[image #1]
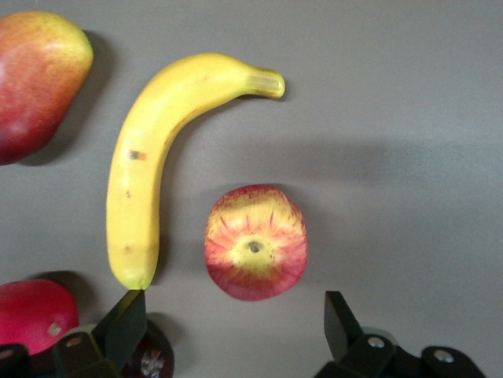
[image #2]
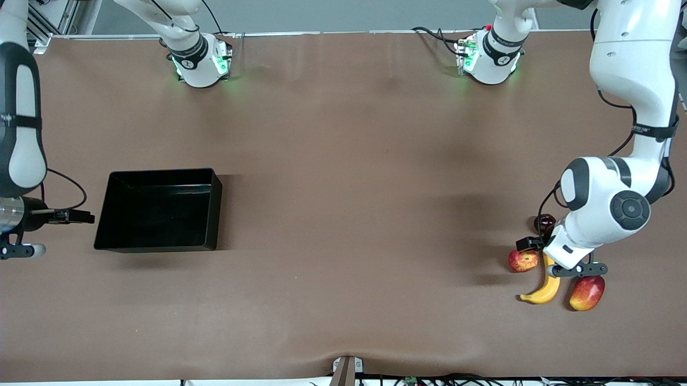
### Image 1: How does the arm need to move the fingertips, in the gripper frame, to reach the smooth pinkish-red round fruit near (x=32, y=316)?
0.139 meters left, 0.025 meters down, 0.038 meters forward.

